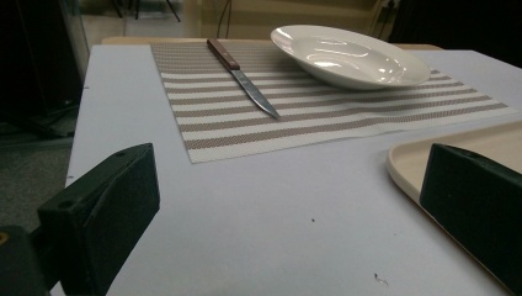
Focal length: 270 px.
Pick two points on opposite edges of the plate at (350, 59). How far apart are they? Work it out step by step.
Actual size ≈ 19.1 cm
Opposite edges: (272, 41), (426, 79)
Size in pixels = sqrt((426 - 272)^2 + (79 - 41)^2) = 159 px
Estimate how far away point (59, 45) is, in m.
1.125
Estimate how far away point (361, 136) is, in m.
0.255
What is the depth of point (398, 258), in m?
0.155
